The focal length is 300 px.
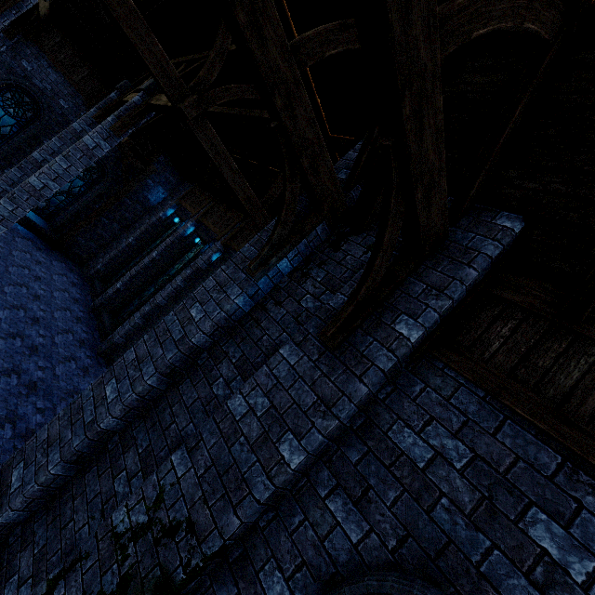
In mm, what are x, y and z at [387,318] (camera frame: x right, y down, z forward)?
(861, 201, 2854)

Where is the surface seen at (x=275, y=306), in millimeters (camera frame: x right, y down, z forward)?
(-291, 118, 3961)

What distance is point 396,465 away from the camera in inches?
94.5

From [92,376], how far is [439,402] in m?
10.1

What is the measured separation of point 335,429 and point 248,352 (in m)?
1.52

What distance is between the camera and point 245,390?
305 centimetres

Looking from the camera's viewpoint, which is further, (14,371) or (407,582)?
(14,371)

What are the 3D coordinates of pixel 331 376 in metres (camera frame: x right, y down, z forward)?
(0.31, 0.74, 2.75)

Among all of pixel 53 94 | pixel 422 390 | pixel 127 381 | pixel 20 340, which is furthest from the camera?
pixel 53 94

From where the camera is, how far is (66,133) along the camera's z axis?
10.1m

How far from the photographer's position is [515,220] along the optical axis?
9.44 ft

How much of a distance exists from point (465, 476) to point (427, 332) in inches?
44.8

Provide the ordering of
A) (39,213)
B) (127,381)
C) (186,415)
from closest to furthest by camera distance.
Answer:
(186,415) → (127,381) → (39,213)

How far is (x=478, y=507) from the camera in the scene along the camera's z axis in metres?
2.07

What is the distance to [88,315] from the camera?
12.0 meters

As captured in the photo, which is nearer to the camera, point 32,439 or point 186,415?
point 186,415

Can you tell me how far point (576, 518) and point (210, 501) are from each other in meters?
2.62

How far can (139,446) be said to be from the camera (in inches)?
141

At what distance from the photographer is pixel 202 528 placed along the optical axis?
2.47 m

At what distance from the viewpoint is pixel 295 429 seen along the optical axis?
2615 mm

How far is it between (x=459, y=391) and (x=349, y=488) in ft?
4.01

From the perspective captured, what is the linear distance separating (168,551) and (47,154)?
12.7 metres

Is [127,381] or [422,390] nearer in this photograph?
[422,390]
